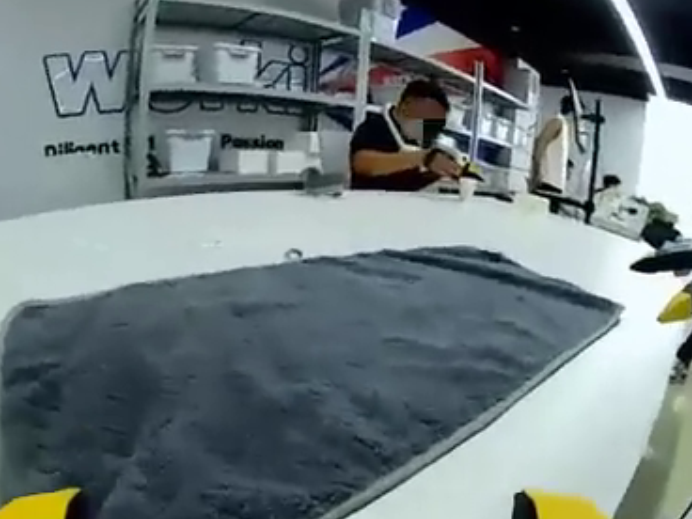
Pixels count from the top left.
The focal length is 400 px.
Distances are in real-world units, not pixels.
What distance is there between point 309,140 and point 140,220? Round it.
2.1 m

Estimate the camera's range to point 98,311. Round it.
0.3 m

What is the distance between the camera and point 587,46? Round it.
3.9 m

Find the distance between point 309,140 and the camera. Round it.
2.7 m

Point 51,36: more than 4 m from the lens or not? Return a boolean.
false

What's the as-the-crow-flies distance from point 76,506 to point 83,140? Round it.
2.8 m

